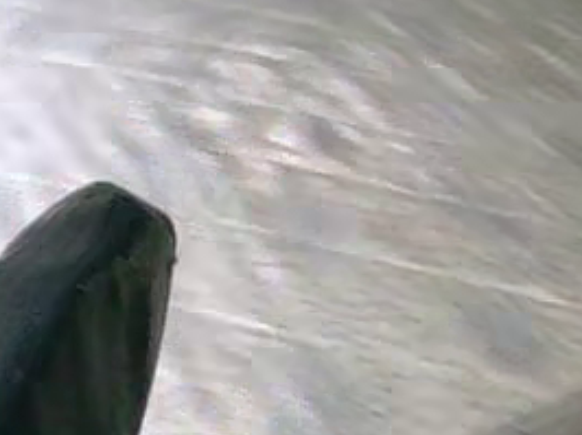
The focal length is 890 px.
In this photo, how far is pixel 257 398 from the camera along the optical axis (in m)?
0.566

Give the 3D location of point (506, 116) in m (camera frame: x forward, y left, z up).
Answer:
(0.865, -0.213, 0.099)

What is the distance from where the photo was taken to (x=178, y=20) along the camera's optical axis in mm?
982

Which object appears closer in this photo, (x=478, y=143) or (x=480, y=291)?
(x=480, y=291)

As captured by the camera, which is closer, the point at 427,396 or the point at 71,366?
the point at 71,366

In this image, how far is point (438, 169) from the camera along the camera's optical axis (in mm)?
785

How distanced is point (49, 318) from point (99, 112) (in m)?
0.770

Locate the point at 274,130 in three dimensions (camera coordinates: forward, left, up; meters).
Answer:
(0.817, 0.014, 0.079)

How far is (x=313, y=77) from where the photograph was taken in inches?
35.50

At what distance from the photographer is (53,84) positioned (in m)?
0.853

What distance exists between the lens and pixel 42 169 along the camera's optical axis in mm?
748

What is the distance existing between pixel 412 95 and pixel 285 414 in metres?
0.430

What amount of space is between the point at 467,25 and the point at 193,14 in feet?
1.037

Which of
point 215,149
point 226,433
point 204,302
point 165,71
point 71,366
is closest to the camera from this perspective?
point 71,366

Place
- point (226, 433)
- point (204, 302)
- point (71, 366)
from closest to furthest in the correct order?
point (71, 366), point (226, 433), point (204, 302)

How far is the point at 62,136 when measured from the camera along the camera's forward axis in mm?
788

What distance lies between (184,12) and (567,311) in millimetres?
562

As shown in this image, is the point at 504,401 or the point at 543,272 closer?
the point at 504,401

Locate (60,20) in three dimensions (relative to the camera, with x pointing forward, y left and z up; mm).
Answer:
(959, 238, 206)

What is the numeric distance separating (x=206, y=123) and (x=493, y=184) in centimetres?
26.3

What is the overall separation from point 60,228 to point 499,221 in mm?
670

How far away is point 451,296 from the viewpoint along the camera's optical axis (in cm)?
65.0

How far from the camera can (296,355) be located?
1.957ft
